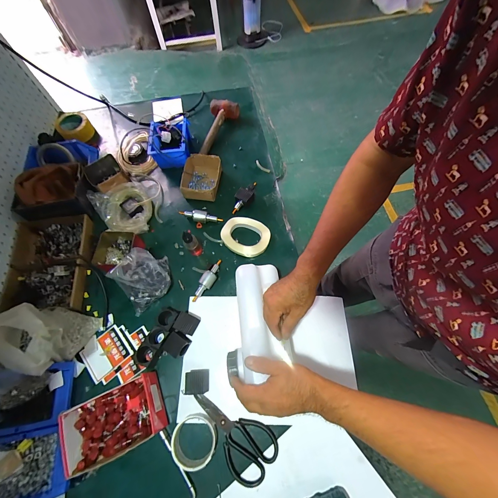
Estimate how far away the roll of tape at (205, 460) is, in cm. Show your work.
Edges: (194, 413), (194, 472)
Real size ≈ 11.6 cm
Apparent size = 472 − 413 = 59 px
Focal length ≈ 240 px
Depth = focal length × real size / apparent size = 240 × 11.6 / 59 = 47.2 cm
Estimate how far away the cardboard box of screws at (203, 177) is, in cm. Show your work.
Edges: (200, 154), (200, 200)
Real size ≈ 14.1 cm
Apparent size = 200 − 154 = 46 px
Depth = focal length × real size / apparent size = 240 × 14.1 / 46 = 73.6 cm
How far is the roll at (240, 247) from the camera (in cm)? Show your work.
Edges: (220, 236), (270, 236)
Real size ≈ 13.9 cm
Apparent size = 270 − 220 = 50 px
Depth = focal length × real size / apparent size = 240 × 13.9 / 50 = 66.7 cm
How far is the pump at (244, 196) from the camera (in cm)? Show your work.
Edges: (255, 181), (233, 214)
Real size ≈ 11.4 cm
Apparent size = √((255 − 233)² + (214 − 181)²) = 40 px
Depth = focal length × real size / apparent size = 240 × 11.4 / 40 = 68.4 cm
